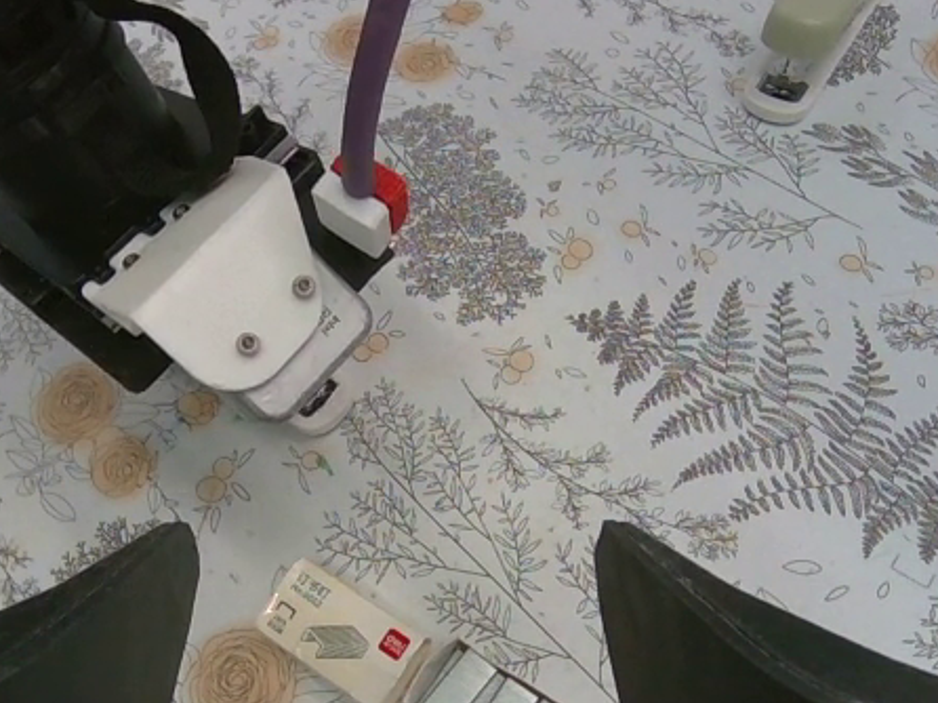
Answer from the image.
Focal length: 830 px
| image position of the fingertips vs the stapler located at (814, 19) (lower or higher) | lower |
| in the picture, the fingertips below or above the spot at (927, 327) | below |
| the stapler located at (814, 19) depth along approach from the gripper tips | 0.26 m |
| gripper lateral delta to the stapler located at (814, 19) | 0.16 m to the right |
